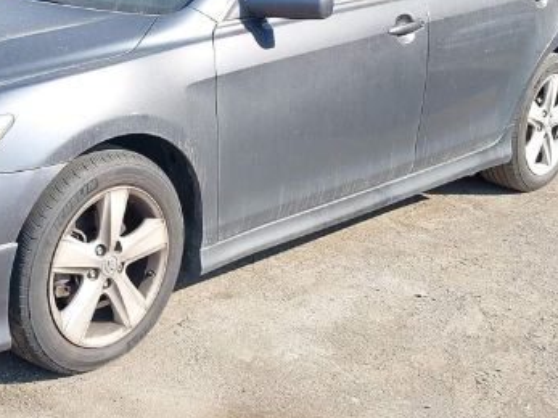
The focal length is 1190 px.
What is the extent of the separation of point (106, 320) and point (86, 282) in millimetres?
259

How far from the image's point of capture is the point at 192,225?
13.8 feet

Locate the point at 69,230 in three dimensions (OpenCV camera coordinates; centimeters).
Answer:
(-66, 7, 373)

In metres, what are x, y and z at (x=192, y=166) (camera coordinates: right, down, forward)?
(-0.30, -0.14, 4.07)

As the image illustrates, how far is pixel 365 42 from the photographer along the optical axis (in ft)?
15.5

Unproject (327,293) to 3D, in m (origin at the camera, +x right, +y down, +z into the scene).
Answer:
(0.18, 0.33, 4.76)

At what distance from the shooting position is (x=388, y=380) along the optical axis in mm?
4143

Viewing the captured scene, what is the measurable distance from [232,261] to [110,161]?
831 millimetres

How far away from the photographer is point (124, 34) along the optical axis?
3943 millimetres

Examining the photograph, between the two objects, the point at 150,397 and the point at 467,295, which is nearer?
the point at 150,397

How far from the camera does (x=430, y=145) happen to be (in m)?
5.24

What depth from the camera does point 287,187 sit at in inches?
177

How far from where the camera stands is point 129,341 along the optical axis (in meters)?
4.00

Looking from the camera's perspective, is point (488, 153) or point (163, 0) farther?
point (488, 153)

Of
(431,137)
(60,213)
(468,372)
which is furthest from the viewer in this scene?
(431,137)

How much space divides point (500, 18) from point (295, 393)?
7.56 feet

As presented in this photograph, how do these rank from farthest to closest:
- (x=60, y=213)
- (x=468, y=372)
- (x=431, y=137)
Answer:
1. (x=431, y=137)
2. (x=468, y=372)
3. (x=60, y=213)

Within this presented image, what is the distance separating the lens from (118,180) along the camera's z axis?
378cm

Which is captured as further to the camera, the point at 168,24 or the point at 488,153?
the point at 488,153

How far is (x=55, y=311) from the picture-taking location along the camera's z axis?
3.73m

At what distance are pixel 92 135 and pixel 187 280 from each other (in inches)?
35.0

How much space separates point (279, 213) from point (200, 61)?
2.45 ft

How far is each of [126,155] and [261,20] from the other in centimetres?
80
